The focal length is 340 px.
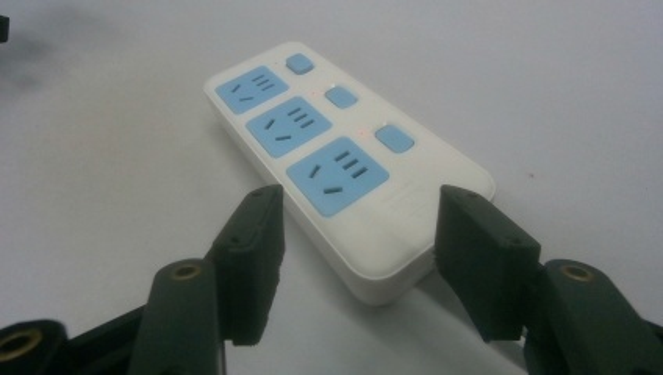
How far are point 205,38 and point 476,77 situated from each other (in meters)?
0.225

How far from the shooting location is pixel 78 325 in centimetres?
15.1

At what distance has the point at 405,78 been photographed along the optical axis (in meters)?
0.230

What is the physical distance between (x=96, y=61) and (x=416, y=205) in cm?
31.0

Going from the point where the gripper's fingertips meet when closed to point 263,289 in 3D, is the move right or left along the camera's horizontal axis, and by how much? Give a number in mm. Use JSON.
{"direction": "left", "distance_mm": 24}

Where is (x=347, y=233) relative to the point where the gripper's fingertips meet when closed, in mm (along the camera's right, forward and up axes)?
(-2, 17, -11)

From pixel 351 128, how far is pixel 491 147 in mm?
81

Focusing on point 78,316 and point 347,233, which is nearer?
point 347,233

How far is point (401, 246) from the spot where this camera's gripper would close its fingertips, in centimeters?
2.5

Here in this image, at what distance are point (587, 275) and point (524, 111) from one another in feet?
0.526

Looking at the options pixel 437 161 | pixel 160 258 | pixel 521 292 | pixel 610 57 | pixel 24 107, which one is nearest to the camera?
pixel 521 292

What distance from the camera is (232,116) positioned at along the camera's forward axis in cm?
18.1

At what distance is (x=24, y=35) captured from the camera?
338 millimetres

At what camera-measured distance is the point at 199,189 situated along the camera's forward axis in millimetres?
191

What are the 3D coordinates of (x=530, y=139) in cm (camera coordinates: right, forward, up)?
(10.9, 18.5, 2.6)

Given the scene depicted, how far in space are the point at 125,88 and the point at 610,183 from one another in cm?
32.2

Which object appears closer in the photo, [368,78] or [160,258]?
[160,258]

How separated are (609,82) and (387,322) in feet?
0.657

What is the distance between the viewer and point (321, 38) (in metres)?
0.274

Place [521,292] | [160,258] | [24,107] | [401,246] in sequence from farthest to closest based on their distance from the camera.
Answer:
[24,107], [160,258], [401,246], [521,292]

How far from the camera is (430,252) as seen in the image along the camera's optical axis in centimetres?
12.4

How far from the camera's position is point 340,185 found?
0.143 meters

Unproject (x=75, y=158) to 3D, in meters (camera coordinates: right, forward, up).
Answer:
(-0.167, 0.221, 0.019)

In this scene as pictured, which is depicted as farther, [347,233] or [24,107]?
[24,107]

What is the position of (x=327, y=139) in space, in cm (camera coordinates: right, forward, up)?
(-0.2, 16.1, 2.2)

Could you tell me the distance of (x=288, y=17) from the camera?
0.984ft

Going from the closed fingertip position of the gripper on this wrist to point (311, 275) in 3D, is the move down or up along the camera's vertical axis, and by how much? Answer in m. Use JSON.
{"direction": "down", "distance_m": 0.033}
